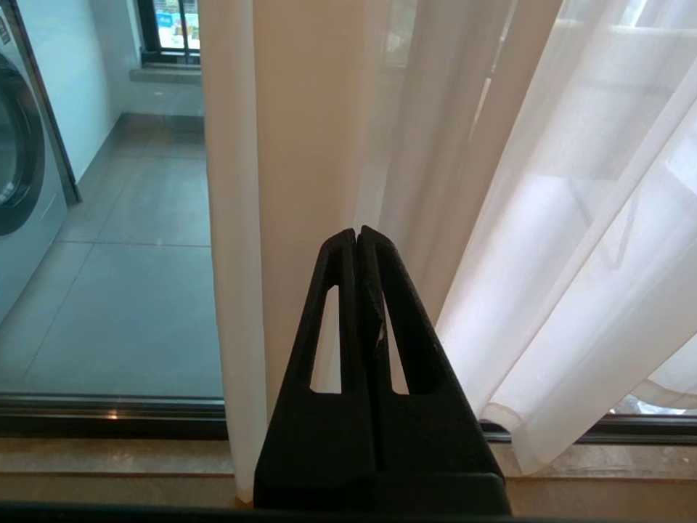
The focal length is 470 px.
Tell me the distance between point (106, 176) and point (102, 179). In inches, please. 0.8 in
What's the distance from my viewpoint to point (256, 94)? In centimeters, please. 35.5 cm
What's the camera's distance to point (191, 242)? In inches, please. 59.3 in
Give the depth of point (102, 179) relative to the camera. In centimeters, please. 159.3 cm
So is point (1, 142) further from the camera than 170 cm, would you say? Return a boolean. false
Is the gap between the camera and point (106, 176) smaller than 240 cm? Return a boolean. true
